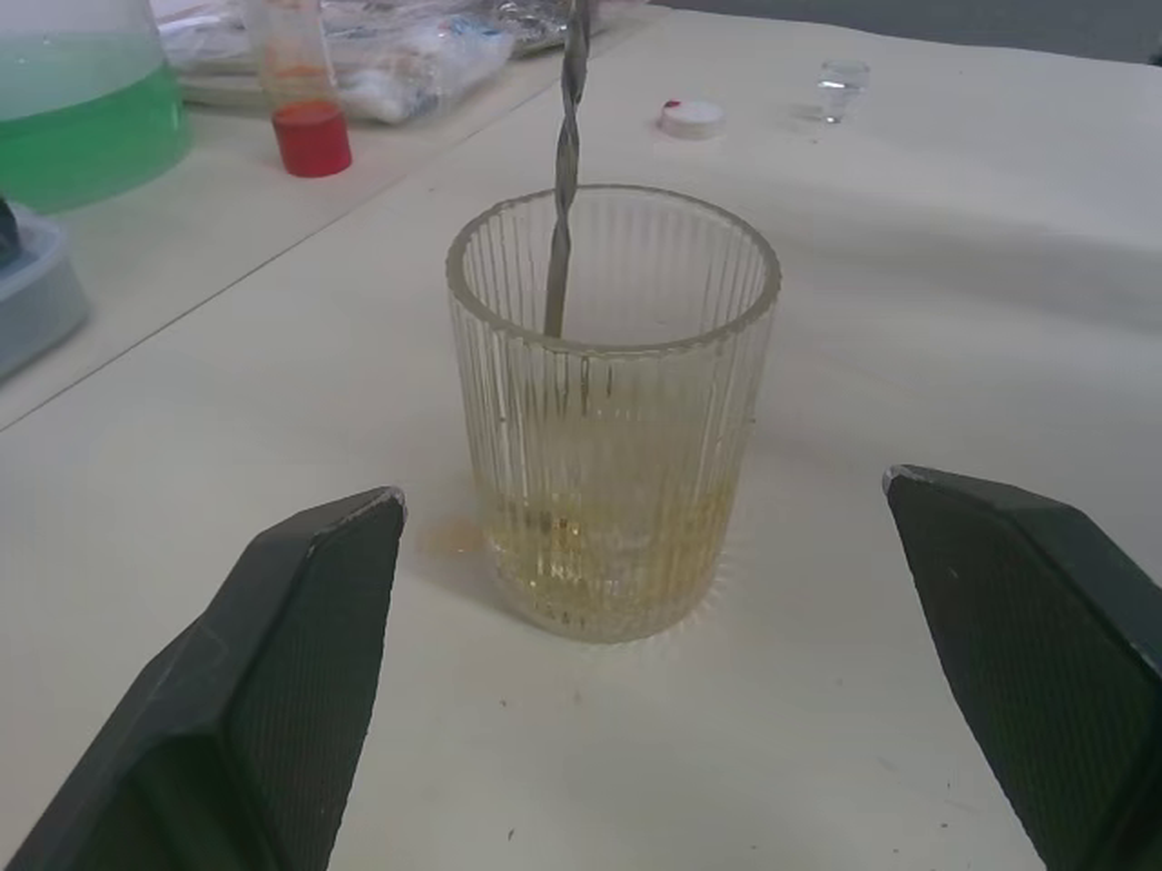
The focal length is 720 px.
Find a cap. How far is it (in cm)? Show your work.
Location: (309, 127)
Edges: (278, 145), (346, 133)
Apparent size = sqrt((346 - 278)^2 + (145 - 133)^2) = 69 px
Physical size ≈ 3.6 cm
Depth = focal length * physical size / apparent size = 720 * 3.6 / 69 = 37.6 cm
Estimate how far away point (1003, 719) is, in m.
0.07
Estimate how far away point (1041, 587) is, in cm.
6.8
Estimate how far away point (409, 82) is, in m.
0.41
